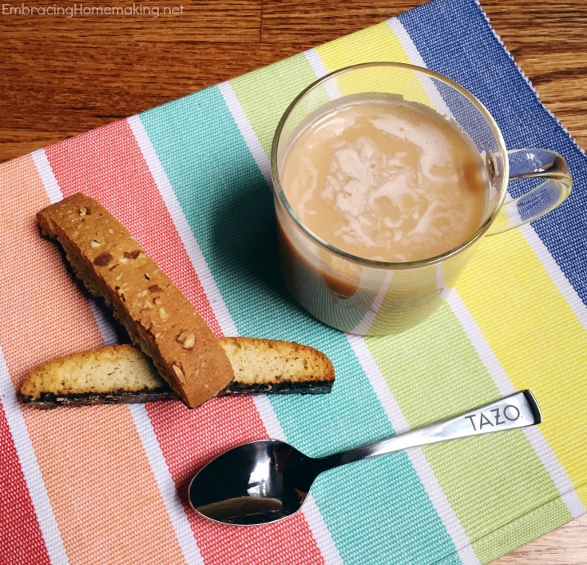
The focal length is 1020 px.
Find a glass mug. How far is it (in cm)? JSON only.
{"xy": [410, 280], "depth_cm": 35.7}
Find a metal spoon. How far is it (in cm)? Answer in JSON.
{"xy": [294, 471], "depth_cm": 38.8}
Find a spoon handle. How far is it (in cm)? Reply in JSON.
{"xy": [453, 428], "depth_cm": 39.4}
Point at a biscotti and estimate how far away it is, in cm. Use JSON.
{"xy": [148, 385], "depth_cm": 38.7}
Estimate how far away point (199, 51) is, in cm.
46.1
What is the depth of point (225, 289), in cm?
41.4
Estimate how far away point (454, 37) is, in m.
0.451
